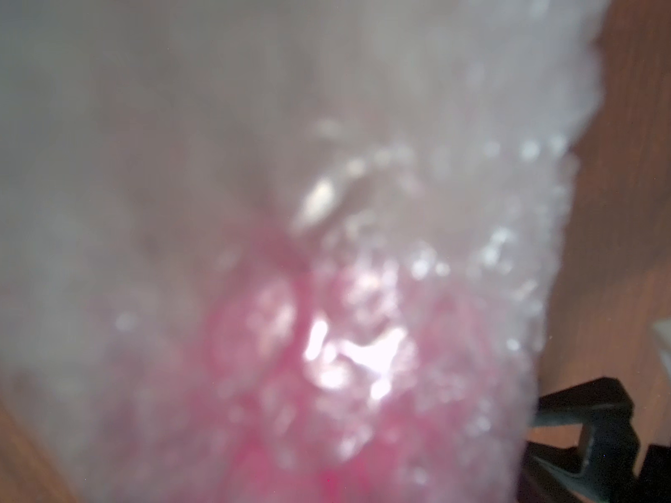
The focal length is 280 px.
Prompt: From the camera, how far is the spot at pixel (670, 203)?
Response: About 168 mm.

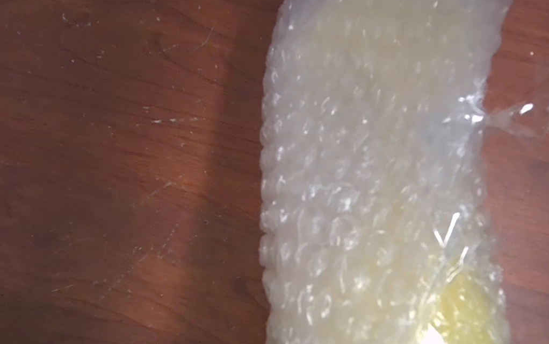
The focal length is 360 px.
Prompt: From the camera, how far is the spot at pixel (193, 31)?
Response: About 218 mm.

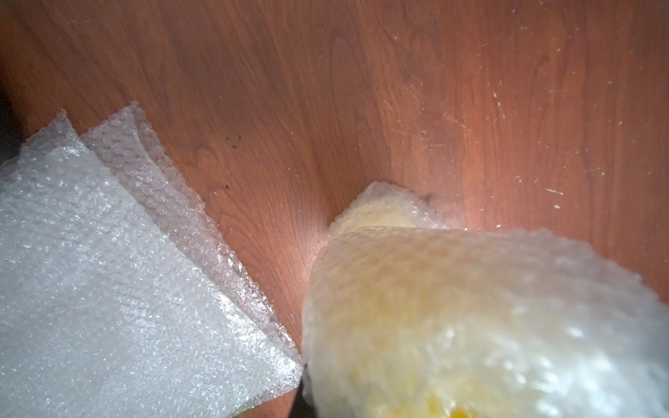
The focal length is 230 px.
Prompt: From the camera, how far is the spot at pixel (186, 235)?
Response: About 210 mm.

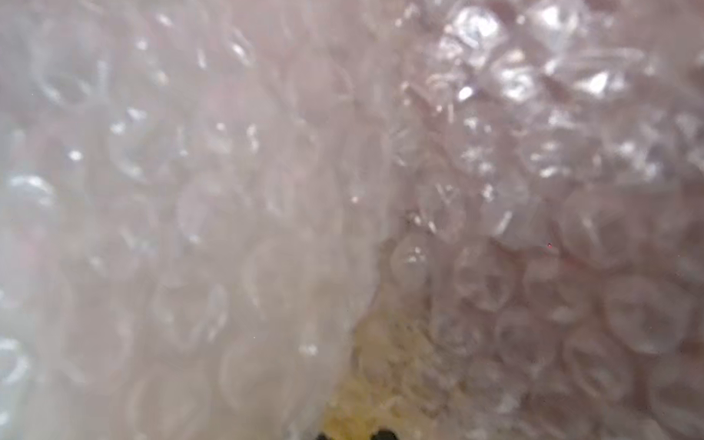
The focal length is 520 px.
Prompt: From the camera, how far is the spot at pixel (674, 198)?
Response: About 61 mm.

